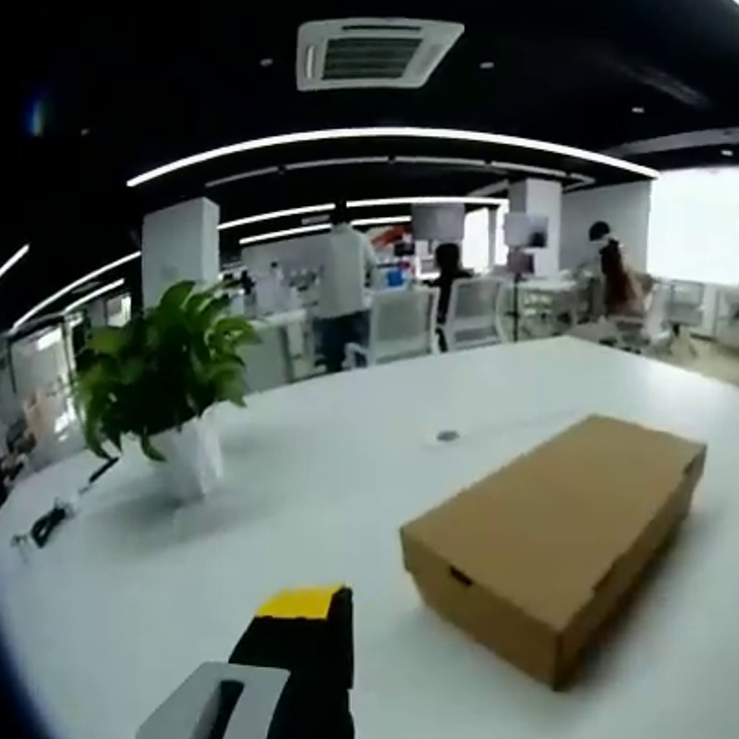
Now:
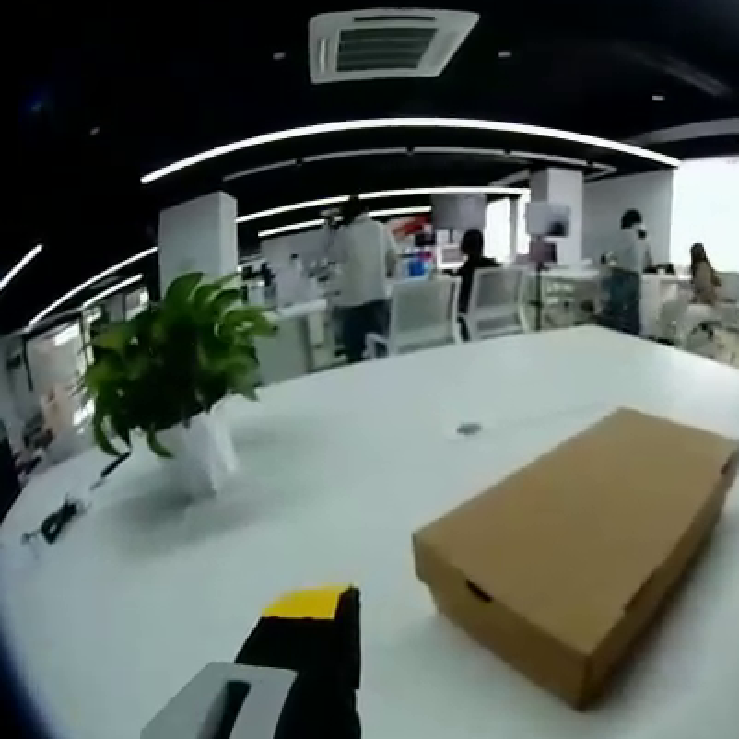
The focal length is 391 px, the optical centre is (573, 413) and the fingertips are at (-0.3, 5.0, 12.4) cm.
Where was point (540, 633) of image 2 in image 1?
[514, 609]
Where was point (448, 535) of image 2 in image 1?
[433, 529]
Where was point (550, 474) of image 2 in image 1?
[525, 475]
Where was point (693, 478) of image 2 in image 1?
[658, 477]
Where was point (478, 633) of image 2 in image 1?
[464, 623]
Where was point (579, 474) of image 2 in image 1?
[552, 474]
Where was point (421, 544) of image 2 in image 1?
[408, 537]
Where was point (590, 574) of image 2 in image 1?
[560, 560]
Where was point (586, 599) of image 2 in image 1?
[558, 579]
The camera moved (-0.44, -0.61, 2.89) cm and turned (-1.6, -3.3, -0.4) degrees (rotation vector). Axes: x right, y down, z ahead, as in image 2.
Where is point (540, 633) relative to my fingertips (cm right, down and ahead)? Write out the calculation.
Same point in image 1: (514, 609)
Lens distortion: too large to triangulate
Depth ≈ 19.4 cm
Right of the camera ≈ -1.8 cm
Down from the camera ≈ 12.3 cm
From the fingertips = (right, down, depth) - fingertips = (-1.8, 12.3, 19.4) - (-0.3, 5.0, 12.4) = (-1.5, 7.3, 7.0) cm
Is that point where the fingertips would close? no
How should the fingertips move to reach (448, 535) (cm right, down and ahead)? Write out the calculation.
Same point in image 1: (433, 529)
Lens distortion: small
With the camera's turn undone = (433, 529) rotated by (1.6, 3.3, 0.4) degrees = (458, 514)
Shift in y = 514 - 535 = -21 px
Pixels from centre = 514 - 413 = 101 px
Depth = (focal length × move down - pixels from centre × move ahead) / shift = (391 × (-0.61) - 101 × 2.89) / (-21) = (-238.51 - 291.89) / (-21) = -530.4 / (-21) = 25.3 cm
Right of the camera ≈ -8.7 cm
Down from the camera ≈ 8.4 cm
From the fingertips = (right, down, depth) - fingertips = (-8.7, 8.4, 25.3) - (-0.3, 5.0, 12.4) = (-8.4, 3.4, 12.9) cm
Is that point where the fingertips would close? no
